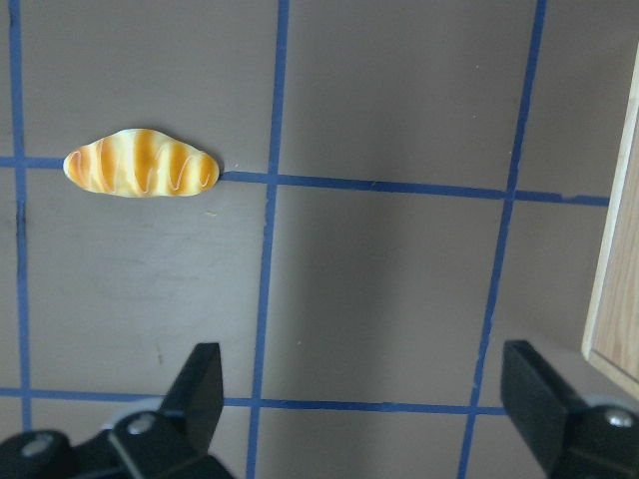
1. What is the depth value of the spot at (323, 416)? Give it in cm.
Around 51.6 cm
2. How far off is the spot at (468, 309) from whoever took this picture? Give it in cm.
Around 50.0 cm
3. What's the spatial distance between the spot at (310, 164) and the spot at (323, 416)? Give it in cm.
Around 27.6 cm
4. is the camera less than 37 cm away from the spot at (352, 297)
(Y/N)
N
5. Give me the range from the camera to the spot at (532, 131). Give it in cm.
Around 46.5 cm
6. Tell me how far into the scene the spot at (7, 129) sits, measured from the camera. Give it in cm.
Around 43.9 cm
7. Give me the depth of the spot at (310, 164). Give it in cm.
Around 46.0 cm
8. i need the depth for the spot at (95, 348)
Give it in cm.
Around 48.7 cm
